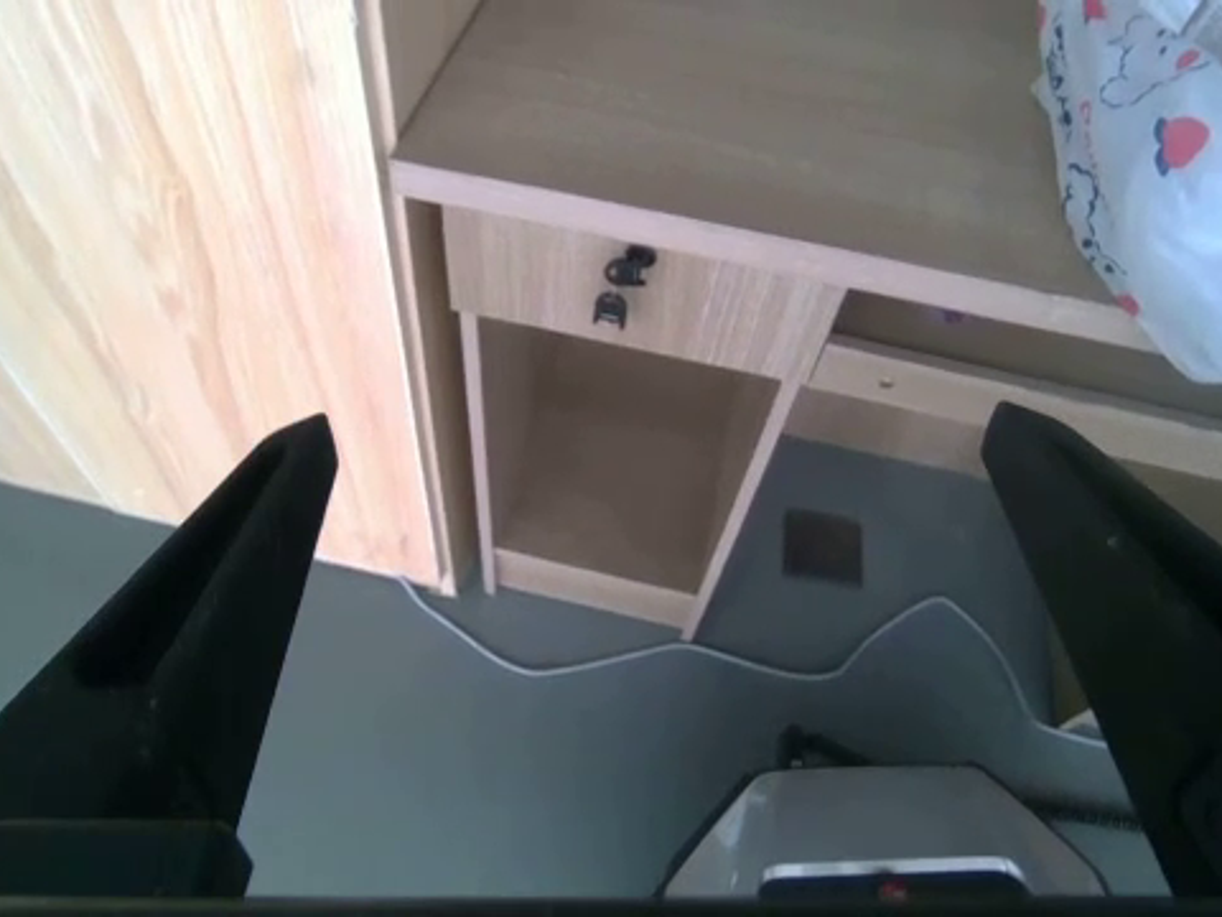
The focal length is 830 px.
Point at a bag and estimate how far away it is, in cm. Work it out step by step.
Pixel: (1220, 202)
Edge pixels: (1213, 62), (1213, 380)
Size in pixels = 380 - 62 = 318 px
True size ~ 17.4 cm
Distance from the camera = focal length * true size / size in pixels = 830 * 17.4 / 318 = 45.4 cm
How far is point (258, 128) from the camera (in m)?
0.552
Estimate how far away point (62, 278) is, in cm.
72.1
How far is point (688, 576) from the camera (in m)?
1.042
